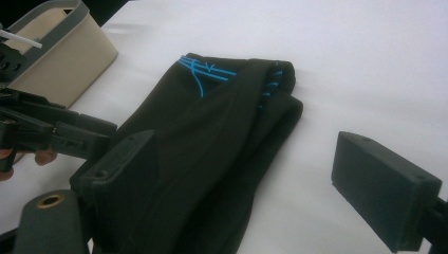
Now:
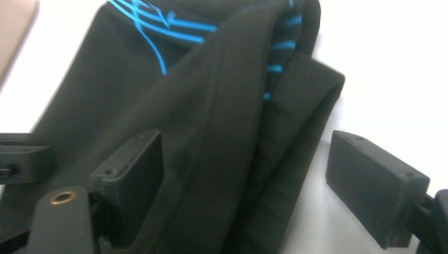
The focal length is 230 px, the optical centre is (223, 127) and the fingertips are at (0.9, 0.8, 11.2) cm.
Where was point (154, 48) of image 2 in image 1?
[199, 83]
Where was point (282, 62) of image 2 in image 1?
[270, 91]
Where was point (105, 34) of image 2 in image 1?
[172, 76]
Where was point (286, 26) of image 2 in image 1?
[273, 75]
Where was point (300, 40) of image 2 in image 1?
[282, 83]
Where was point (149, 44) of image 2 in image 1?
[196, 81]
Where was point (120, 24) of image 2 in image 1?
[182, 71]
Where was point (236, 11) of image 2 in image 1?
[249, 65]
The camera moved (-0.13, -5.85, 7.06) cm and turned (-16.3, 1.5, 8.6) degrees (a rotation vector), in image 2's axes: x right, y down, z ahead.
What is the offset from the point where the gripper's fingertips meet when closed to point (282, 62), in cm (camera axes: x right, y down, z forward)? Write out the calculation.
In image 1: (270, 91)
Lens distortion: small
Without the rotation = (270, 91) rotated by (16.3, -1.5, -8.6) degrees = (256, 12)
Parallax in y = 12 − 62 = -50 px
Pixels from centre = 12 − 127 = -115 px
Depth = (focal length × move down − pixels from centre × move ahead) / parallax = (230 × (-5.85) − (-115) × 7.06) / (-50) = (-1345.5 − (-811.9)) / (-50) = -533.6 / (-50) = 10.7 cm
Right of the camera = (x − centre x) × depth / focal length = (282 − 223) × 10.7 / 230 = 2.7 cm
Down from the camera = (y − centre y) × depth / focal length = (62 − 127) × 10.7 / 230 = -3.0 cm
From the fingertips = (right, down, depth) − fingertips = (2.7, -3.0, 10.7) − (0.9, 0.8, 11.2) = (1.8, -3.8, -0.5) cm
Would the fingertips close on that exact spot? no
